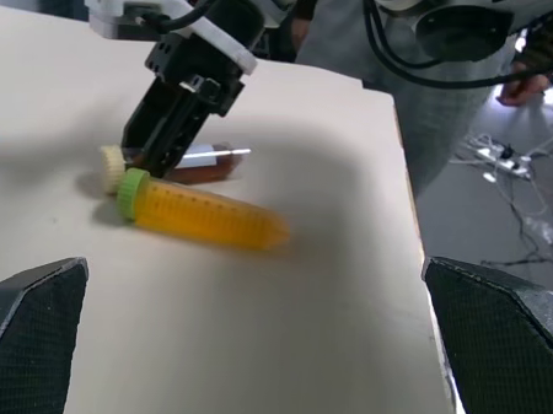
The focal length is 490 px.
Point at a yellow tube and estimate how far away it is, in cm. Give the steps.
Position in the image: (164, 207)
Opposite edges: (119, 191), (282, 243)
Size in the image = √((282 - 119)² + (243 - 191)²) = 171 px
True size ≈ 10.9 cm
Depth = focal length · true size / size in the image = 490 · 10.9 / 171 = 31.2 cm
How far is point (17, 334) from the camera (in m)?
0.07
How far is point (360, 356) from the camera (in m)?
0.25
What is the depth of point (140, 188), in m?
0.31
